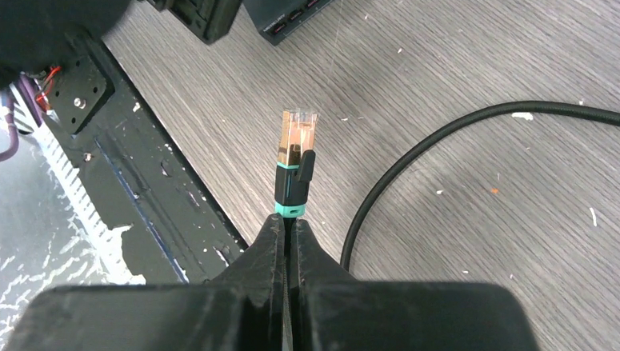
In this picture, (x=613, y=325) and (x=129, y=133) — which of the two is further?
(x=129, y=133)

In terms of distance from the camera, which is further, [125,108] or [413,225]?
[125,108]

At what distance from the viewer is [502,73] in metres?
0.206

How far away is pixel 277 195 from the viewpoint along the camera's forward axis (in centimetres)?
13.8

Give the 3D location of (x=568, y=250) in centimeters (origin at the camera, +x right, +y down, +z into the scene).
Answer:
(13.9, 4.1, 18.9)

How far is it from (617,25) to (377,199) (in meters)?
0.155

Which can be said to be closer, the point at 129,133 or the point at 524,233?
the point at 524,233

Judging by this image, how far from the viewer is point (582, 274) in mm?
186

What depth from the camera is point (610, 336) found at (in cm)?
18.1

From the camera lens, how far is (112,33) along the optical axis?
328 mm

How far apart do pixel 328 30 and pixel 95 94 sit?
23.0 cm

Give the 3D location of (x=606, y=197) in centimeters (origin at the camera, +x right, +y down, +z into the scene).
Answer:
(15.4, 1.1, 18.5)

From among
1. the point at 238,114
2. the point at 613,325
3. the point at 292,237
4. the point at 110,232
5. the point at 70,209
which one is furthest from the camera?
the point at 70,209

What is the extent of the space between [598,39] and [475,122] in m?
0.071

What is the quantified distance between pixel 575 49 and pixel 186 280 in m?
0.302

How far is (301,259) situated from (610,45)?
20.7 cm

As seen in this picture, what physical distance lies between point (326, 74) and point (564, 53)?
0.451 ft

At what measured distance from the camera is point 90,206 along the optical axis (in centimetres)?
32.0

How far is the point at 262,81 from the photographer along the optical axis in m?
0.264

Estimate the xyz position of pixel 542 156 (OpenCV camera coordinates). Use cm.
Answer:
(12.9, -1.1, 19.6)

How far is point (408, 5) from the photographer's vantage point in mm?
228

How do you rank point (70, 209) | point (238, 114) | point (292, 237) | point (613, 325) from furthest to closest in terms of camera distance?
point (70, 209), point (238, 114), point (613, 325), point (292, 237)

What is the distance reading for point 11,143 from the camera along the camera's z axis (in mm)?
366
